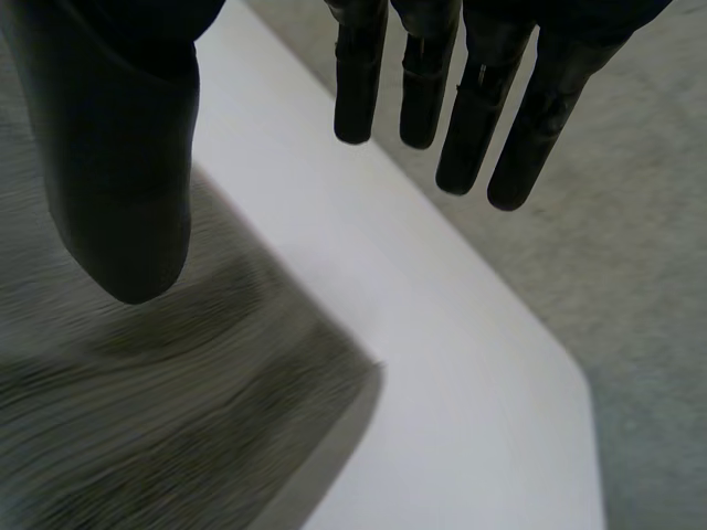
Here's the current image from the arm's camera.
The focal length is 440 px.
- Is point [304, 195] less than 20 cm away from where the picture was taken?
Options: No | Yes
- No
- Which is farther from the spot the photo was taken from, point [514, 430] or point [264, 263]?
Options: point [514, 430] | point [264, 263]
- point [514, 430]
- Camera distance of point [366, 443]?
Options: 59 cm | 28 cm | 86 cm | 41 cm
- 28 cm
